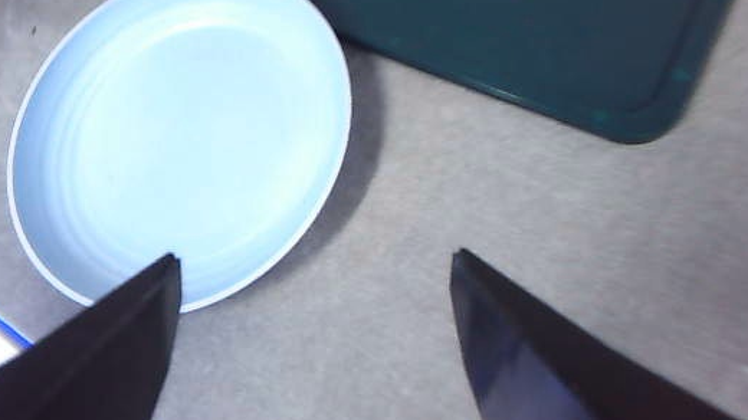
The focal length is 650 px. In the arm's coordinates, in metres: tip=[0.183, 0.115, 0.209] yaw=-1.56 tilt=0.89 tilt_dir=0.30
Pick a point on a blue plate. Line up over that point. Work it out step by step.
Blue plate: pixel (183, 121)
Spot straight below the gripper: (454, 372)
Error right in the picture ≈ -0.145 m
Error up in the picture ≈ 0.140 m
Picture right, in the arm's axes = (cos(yaw), sin(yaw)) = (cos(-1.56), sin(-1.56)) = (0.011, -1.000)
Picture up, in the arm's axes = (-sin(yaw), cos(yaw)) = (1.000, 0.011)
Move = error right × picture right + error up × picture up = -0.145 × (0.011, -1.000) + 0.140 × (1.000, 0.011) = (0.138, 0.147) m
Target = tip + move = (0.183, 0.115) + (0.138, 0.147) = (0.321, 0.262) m
Length of the move = √(0.138² + 0.147²) = 0.202 m
Already lined up (within 0.02 m)? 0.202 ≥ 0.02, so no
